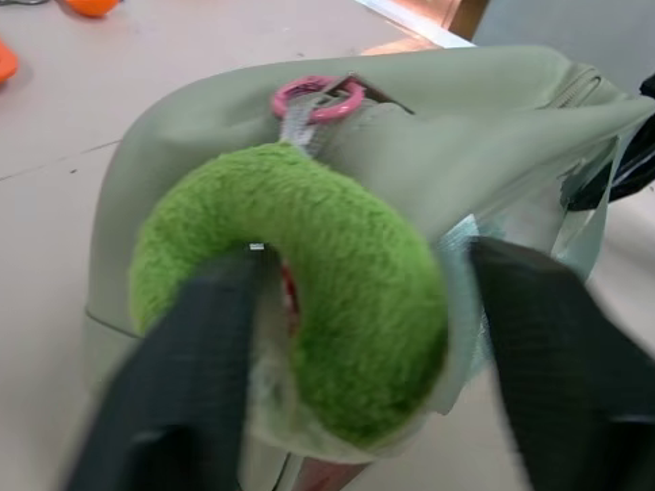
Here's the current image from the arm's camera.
Operator: Give me the depth of the green plush keychain near (x=318, y=269). Measure in centimetres. Answer in a sentence.
Robot: The distance from the camera to the green plush keychain near (x=318, y=269) is 8.8 cm.
Operator: Give me the depth of pixel (x=240, y=451). Measure in centimetres. Answer in a sentence.
Robot: The distance from the camera to pixel (x=240, y=451) is 7.6 cm.
Operator: Give me the depth of pixel (x=385, y=234). Measure in centimetres. Answer in a sentence.
Robot: The distance from the camera to pixel (x=385, y=234) is 8.9 cm.
Operator: Give me the depth of pixel (x=234, y=176). Measure in centimetres. Answer in a sentence.
Robot: The distance from the camera to pixel (x=234, y=176) is 10.0 cm.
Operator: Give me the depth of pixel (x=183, y=225). Measure in centimetres. Answer in a sentence.
Robot: The distance from the camera to pixel (x=183, y=225) is 10.5 cm.
Operator: Give me the depth of pixel (x=339, y=411). Measure in centimetres. Answer in a sentence.
Robot: The distance from the camera to pixel (x=339, y=411) is 9.0 cm.
Operator: Depth check: which is nearer the camera, pixel (x=57, y=85) or pixel (x=651, y=361)? Answer in a sentence.
Robot: Of pixel (x=57, y=85) and pixel (x=651, y=361), the lower depth value goes to pixel (x=651, y=361).
Operator: Estimate the true distance between the green plush keychain near (x=318, y=269) and pixel (x=240, y=451). Measure in centimetres. Reply in plain English.
Robot: Straight-line distance, the green plush keychain near (x=318, y=269) to pixel (x=240, y=451): 3.0 cm.
